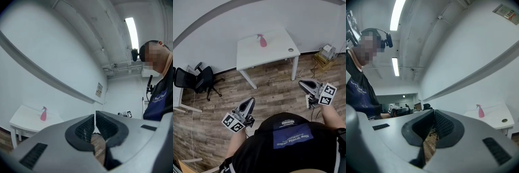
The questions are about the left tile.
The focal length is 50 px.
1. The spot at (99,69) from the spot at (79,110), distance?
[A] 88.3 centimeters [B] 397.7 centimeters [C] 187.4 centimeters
C
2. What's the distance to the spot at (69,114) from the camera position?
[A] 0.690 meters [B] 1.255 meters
B
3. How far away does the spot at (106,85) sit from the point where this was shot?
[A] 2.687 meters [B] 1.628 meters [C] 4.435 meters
A
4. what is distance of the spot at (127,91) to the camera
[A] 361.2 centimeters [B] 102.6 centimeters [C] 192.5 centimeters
C
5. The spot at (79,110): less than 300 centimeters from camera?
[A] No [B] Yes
B
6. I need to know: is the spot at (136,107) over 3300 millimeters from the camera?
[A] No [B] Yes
A
